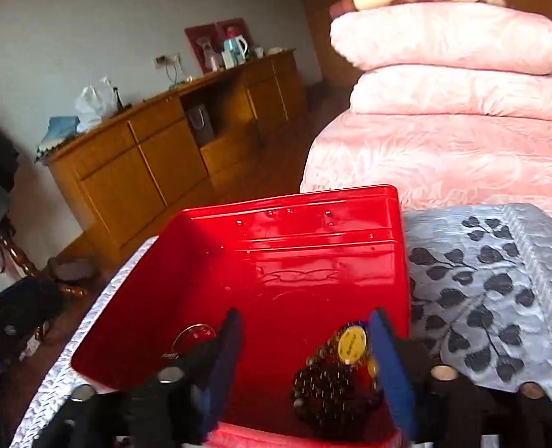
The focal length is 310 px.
Input: Point x=469, y=265 is how far from the camera (centimetres)? Reply in plain English.
Output: 24.9 centimetres or so.
Input: From this vantage point, how far off is point x=334, y=55 (centimetres)? Reply in plain English.
Output: About 358.9 centimetres.
Input: How much more depth does point x=174, y=101 have than point x=360, y=392 (centimetres)? Reply in plain English.
Output: 152.3 centimetres more distance.
Input: How distant is point x=439, y=435 from point x=334, y=55 (centimetres)? Reply in plain English.
Output: Straight line: 424.8 centimetres.
